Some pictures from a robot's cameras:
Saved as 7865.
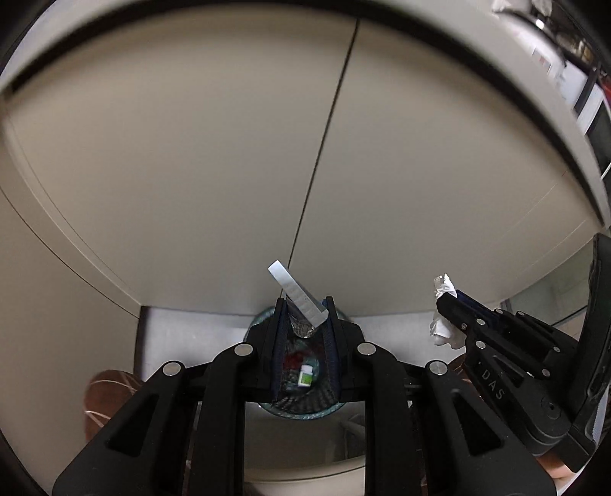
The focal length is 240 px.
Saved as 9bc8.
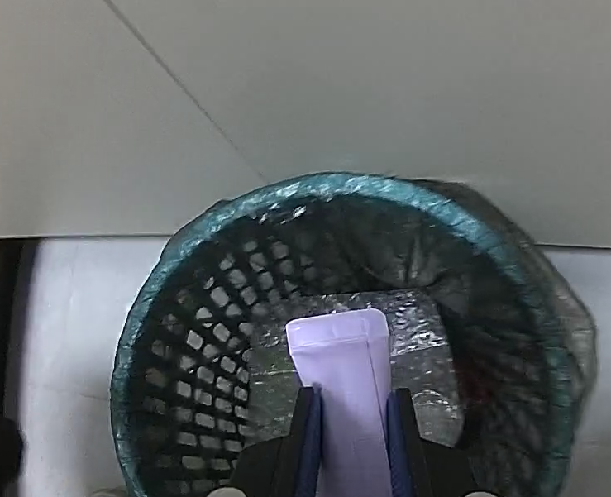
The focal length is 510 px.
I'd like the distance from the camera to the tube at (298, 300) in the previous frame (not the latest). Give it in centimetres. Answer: 12.0 cm or so.
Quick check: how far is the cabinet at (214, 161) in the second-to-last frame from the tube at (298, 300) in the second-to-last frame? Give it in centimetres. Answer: Approximately 15.8 cm.
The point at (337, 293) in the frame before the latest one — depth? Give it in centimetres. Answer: Estimated at 50.9 cm.
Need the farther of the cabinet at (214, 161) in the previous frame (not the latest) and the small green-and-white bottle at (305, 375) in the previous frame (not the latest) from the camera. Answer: I'd go with the small green-and-white bottle.
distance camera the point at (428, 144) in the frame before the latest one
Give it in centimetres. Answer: Around 18.2 cm.
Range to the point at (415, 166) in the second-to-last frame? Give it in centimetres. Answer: That's 20.7 cm.
